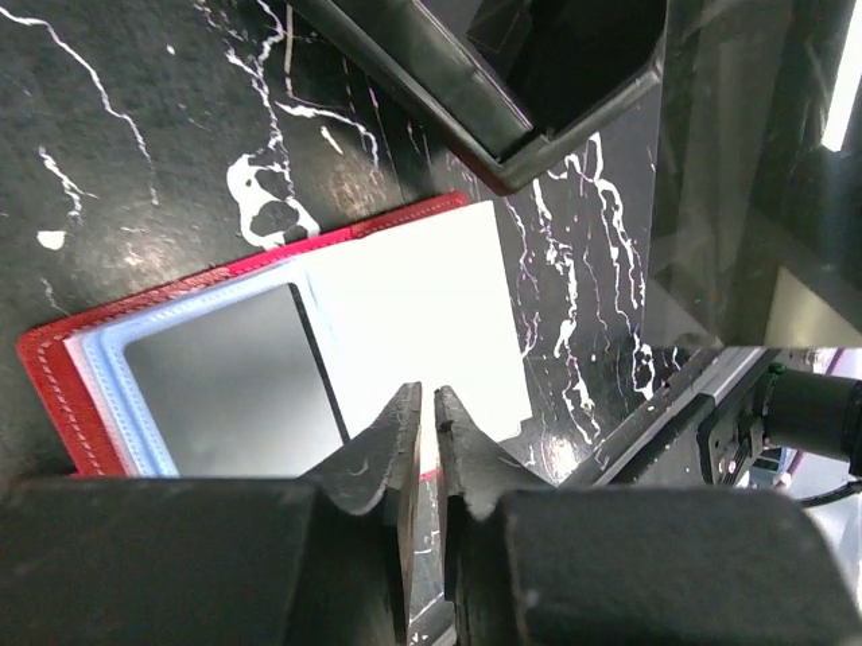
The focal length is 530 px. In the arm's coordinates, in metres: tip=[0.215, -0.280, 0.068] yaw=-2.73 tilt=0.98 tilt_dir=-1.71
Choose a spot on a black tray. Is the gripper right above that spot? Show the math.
Black tray: at (416, 74)
Going straight down, the gripper lands at: (348, 374)
Gap right in the image ≈ 0.010 m
Gap up in the image ≈ 0.098 m
Image right, in the arm's axes = (cos(yaw), sin(yaw)) = (cos(-2.73), sin(-2.73)) = (-0.916, -0.400)
Image up, in the arm's axes = (-sin(yaw), cos(yaw)) = (0.400, -0.916)
Move = gap right * image right + gap up * image up = 0.010 * (-0.916, -0.400) + 0.098 * (0.400, -0.916) = (0.030, -0.094) m
Target = tip + move = (0.215, -0.280) + (0.030, -0.094) = (0.245, -0.374) m
Length of the move = sqrt(0.030^2 + (-0.094)^2) = 0.099 m
Lined up (within 0.02 m)? 0.099 >= 0.02, so no
